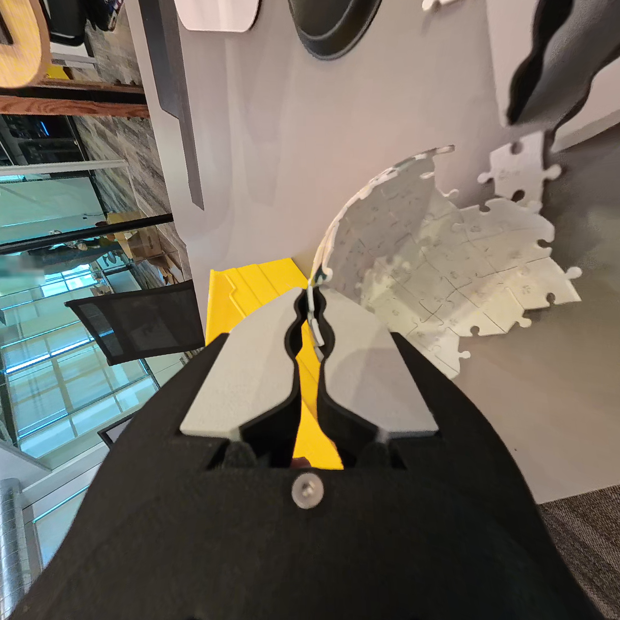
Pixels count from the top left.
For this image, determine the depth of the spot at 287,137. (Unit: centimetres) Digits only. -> 25.7
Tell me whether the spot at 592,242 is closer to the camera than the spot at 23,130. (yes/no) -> yes
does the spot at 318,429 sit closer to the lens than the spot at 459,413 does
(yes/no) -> no
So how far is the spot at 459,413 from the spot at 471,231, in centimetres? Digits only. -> 13.2
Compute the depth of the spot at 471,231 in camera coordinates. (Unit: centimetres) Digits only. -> 15.8
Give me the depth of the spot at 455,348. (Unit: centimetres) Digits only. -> 17.5
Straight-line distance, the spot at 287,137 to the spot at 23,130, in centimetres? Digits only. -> 718.4
